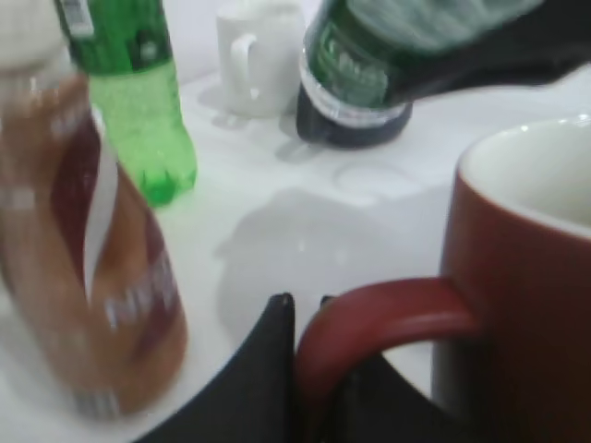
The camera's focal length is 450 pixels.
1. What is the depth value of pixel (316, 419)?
about 0.080 m
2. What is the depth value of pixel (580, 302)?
about 0.061 m
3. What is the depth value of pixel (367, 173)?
about 0.331 m
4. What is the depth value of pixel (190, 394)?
about 0.193 m
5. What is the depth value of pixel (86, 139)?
about 0.141 m
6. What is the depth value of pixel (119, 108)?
about 0.269 m
